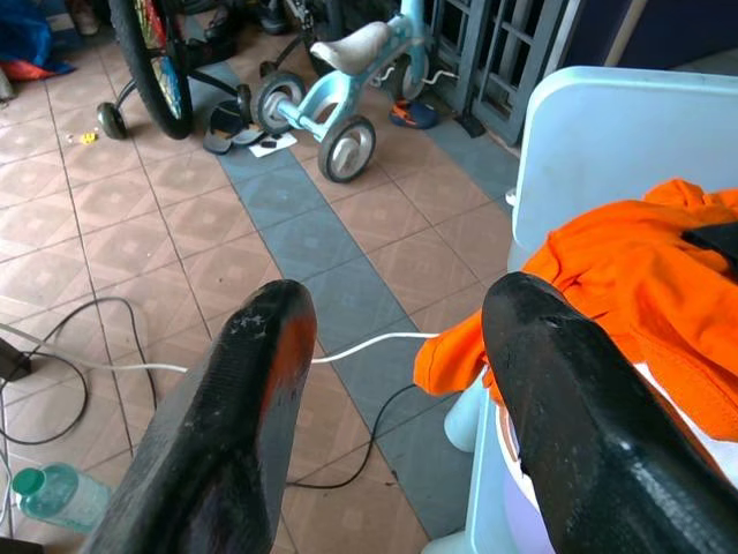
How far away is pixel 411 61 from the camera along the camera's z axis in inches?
49.91

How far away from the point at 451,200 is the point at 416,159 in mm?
163

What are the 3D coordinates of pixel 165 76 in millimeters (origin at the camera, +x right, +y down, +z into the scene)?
(-543, -526, 1211)

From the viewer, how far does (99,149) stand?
1.266m

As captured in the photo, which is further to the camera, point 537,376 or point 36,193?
point 36,193

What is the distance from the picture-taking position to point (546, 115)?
0.367m

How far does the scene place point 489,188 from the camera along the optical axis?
118.7 cm

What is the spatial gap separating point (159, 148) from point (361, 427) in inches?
36.82

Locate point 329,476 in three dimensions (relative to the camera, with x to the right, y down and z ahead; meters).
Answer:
(-0.076, 0.347, 0.812)

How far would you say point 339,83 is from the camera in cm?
116.0

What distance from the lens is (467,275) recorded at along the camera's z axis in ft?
3.423

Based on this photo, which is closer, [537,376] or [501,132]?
[537,376]

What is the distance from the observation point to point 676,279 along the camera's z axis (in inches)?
8.42

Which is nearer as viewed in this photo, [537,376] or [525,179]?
[537,376]

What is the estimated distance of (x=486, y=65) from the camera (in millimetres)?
1245

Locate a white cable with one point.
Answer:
[369,343]

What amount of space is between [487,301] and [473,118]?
4.376 ft

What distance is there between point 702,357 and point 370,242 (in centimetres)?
90.0
